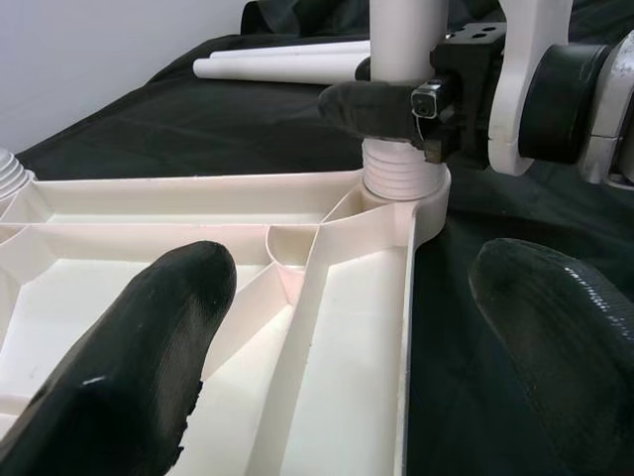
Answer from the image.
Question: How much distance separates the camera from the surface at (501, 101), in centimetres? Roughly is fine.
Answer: 16 centimetres

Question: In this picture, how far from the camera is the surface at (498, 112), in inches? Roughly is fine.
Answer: 6 inches

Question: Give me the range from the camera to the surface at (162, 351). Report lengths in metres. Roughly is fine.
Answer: 0.06 metres

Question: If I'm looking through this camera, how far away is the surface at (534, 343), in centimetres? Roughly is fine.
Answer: 8 centimetres

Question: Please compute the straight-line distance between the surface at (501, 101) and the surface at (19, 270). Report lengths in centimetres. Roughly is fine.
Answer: 31 centimetres

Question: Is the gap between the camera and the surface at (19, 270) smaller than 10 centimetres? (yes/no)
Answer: No

